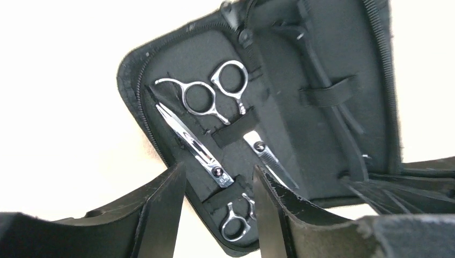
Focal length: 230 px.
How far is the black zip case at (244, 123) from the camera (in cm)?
16.7
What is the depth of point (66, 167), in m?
0.157
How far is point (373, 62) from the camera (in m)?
0.159
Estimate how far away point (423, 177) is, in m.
0.183
